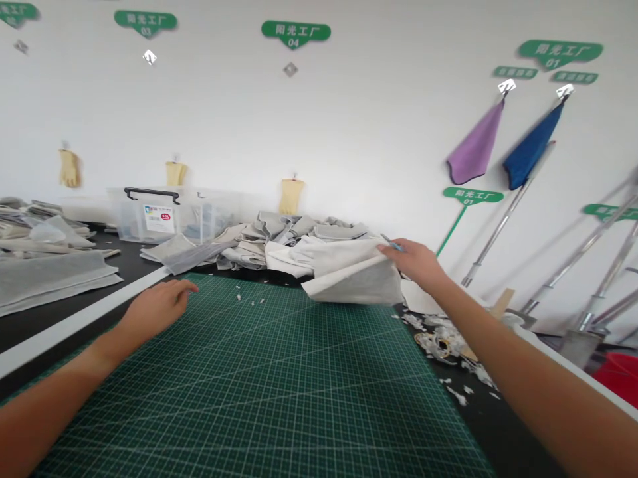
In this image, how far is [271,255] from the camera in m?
0.70

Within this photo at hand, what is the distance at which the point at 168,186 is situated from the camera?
4.023 feet

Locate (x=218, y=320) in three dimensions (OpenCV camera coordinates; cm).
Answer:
(-22.1, 23.7, 42.5)

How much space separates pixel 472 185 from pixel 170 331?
1.61m

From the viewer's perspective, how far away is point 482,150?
3.755 feet

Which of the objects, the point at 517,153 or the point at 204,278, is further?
the point at 517,153

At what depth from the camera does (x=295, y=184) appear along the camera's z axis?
122.0 cm

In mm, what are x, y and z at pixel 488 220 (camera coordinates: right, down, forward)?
(1038, -152, 1430)

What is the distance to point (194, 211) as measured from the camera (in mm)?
951

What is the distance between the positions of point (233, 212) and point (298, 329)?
36.06 inches

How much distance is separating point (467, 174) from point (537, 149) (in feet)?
1.05

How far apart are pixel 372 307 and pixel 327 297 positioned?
0.17m

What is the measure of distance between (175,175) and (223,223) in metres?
0.62

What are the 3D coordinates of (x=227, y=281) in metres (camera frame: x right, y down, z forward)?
(-0.275, 0.167, 0.578)

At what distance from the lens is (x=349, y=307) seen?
571mm

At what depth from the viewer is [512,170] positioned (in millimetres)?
1206

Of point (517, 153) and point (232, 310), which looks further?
point (517, 153)

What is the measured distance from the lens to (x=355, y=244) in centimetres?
46.1

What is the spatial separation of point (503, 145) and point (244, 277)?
1.46m

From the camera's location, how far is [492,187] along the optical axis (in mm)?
1303
